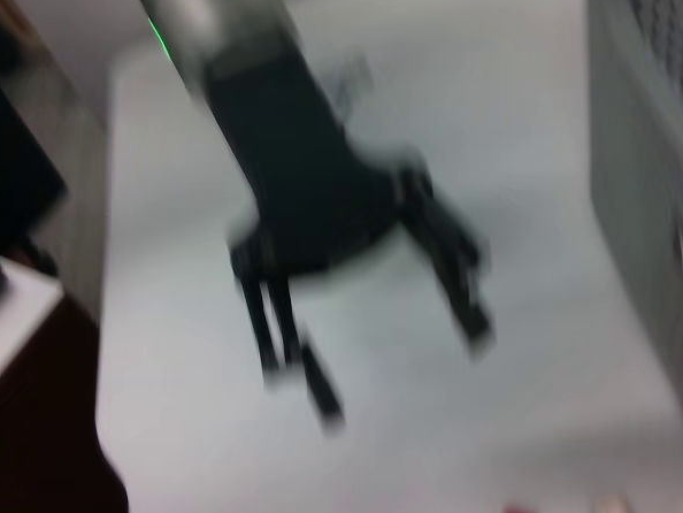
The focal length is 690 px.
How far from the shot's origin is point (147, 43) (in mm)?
670

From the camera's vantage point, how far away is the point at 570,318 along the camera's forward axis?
0.383m

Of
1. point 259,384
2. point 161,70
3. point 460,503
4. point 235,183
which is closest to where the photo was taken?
point 460,503

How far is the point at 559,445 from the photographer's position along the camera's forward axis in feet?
1.135

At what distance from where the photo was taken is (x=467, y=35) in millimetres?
543

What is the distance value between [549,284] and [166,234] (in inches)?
10.67

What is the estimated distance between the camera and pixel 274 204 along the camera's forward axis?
0.821 feet

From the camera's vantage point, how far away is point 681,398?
33.8 centimetres

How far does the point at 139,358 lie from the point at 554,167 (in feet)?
0.958

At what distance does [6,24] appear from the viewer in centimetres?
216.2

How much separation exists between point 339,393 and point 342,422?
0.056 ft

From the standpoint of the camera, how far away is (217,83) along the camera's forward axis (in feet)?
0.883

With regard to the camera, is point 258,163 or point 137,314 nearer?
point 258,163

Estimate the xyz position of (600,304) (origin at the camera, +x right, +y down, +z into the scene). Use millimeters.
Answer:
(141, 26, 383)

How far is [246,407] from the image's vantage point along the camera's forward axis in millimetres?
406

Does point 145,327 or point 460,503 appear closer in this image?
point 460,503

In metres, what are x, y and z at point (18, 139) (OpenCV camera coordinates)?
(-0.325, -0.118, 0.709)

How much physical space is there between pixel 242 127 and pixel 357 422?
18.9 cm

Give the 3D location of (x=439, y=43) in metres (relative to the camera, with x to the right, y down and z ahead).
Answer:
(0.076, -0.166, 0.546)

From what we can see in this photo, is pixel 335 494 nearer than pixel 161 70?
Yes

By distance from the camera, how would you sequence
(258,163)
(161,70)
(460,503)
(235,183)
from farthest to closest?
(161,70)
(235,183)
(460,503)
(258,163)

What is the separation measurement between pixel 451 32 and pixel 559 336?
0.279 meters

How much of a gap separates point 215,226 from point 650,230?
0.295 meters
